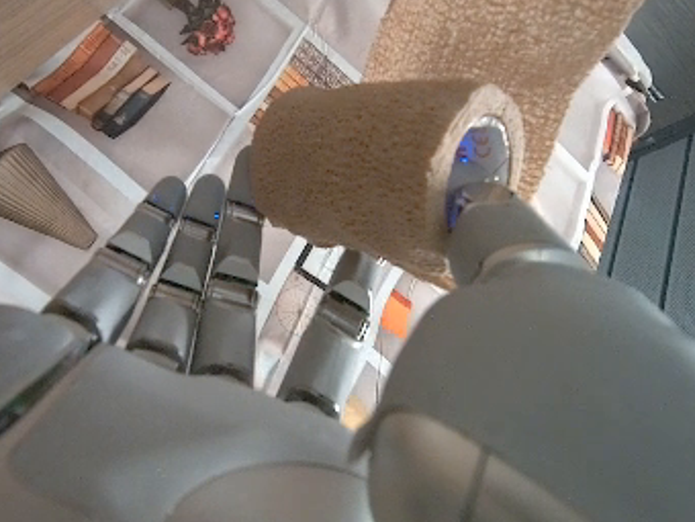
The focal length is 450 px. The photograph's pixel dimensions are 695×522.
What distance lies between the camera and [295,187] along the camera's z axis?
0.133m

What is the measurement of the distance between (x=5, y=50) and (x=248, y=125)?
0.914 feet

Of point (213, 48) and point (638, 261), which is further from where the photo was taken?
point (638, 261)

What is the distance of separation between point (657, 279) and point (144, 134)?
181.3 centimetres

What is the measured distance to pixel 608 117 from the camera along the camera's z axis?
1051 mm

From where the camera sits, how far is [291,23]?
0.670m

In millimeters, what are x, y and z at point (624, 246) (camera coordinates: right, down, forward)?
(1044, -48, 1992)

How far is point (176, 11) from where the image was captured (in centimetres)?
57.4

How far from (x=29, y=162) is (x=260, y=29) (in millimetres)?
361

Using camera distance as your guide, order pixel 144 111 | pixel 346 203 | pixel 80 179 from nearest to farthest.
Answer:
pixel 346 203 < pixel 80 179 < pixel 144 111

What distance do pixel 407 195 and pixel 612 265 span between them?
209.9 centimetres

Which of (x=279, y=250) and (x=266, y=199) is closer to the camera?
(x=266, y=199)

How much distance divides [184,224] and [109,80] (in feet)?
1.545

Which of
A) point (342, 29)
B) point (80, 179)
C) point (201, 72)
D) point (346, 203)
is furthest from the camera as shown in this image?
point (342, 29)

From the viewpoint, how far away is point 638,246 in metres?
1.944

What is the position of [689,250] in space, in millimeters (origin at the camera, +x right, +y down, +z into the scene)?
(1123, -28, 1767)

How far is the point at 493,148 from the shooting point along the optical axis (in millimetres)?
119

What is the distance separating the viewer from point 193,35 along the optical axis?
1.897ft

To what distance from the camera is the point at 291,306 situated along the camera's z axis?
22.19 inches

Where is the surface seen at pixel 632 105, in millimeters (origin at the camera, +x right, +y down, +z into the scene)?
(590, -305, 1104)

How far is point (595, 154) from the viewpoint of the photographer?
0.999 metres

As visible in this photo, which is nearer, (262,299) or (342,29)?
(262,299)

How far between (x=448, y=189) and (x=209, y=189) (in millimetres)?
82
